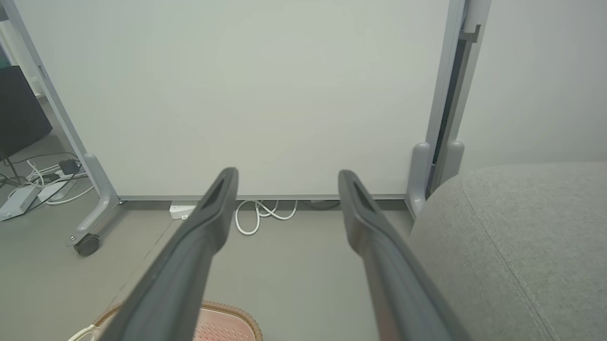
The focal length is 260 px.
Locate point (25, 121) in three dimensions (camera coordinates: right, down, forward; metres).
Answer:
(-1.720, -0.299, 1.405)

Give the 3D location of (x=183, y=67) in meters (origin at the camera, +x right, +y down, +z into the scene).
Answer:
(-0.280, -0.241, 0.570)

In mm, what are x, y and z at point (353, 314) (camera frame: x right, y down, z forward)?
(104, 304, 543)

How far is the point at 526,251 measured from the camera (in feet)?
0.793

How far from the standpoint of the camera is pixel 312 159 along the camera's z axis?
2.265 ft

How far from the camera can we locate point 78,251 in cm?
68.3

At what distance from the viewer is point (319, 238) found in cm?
72.1

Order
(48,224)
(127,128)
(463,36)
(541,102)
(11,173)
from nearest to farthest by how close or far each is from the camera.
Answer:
(463,36)
(541,102)
(127,128)
(48,224)
(11,173)

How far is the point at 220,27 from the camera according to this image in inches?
20.48

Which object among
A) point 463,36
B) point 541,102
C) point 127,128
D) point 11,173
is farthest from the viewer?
point 11,173

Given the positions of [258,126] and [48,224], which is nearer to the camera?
[258,126]

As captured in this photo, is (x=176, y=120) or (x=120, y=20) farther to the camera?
(x=176, y=120)

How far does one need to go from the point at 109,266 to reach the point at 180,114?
1.546 ft

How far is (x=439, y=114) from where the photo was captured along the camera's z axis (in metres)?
0.602

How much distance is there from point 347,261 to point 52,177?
1.317m

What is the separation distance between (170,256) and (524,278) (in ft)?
0.947

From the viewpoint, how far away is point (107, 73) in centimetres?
58.5

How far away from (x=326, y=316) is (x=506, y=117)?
60.6cm

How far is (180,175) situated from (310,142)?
41.1 cm

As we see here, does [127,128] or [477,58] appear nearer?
[477,58]

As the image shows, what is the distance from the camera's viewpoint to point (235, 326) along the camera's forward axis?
0.411 metres

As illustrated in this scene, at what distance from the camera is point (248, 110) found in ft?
2.040

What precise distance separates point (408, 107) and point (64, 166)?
55.91 inches
